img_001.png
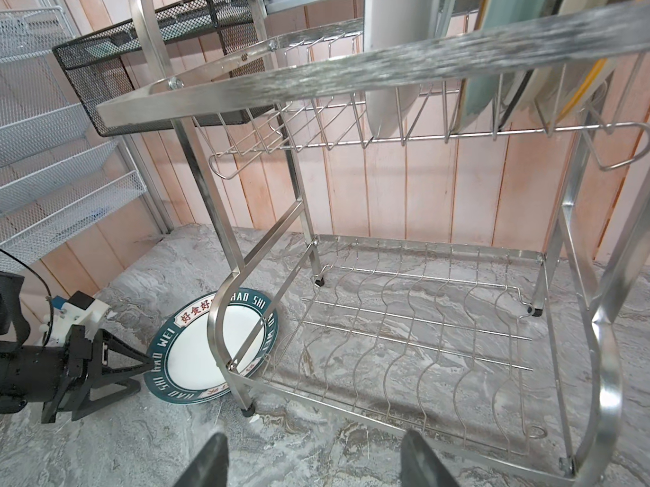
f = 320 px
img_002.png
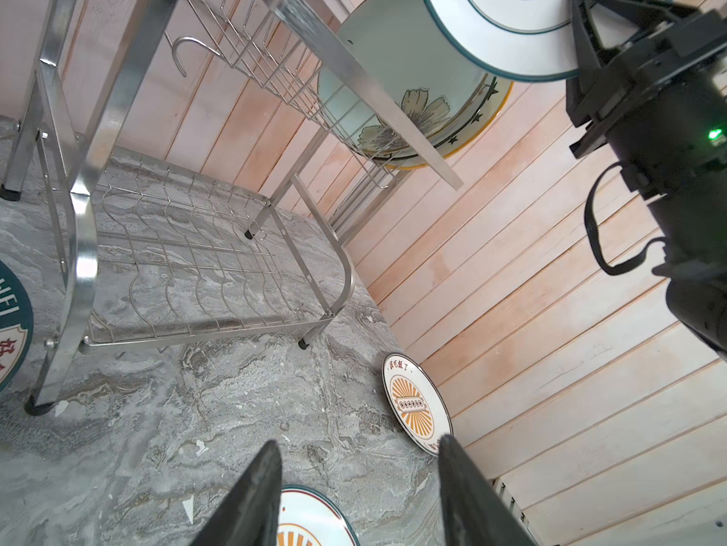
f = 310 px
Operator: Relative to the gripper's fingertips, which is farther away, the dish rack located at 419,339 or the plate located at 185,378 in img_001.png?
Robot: plate
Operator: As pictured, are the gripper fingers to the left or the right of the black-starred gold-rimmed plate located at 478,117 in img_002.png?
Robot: left
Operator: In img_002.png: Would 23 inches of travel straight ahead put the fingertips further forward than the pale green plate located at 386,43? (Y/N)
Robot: Y
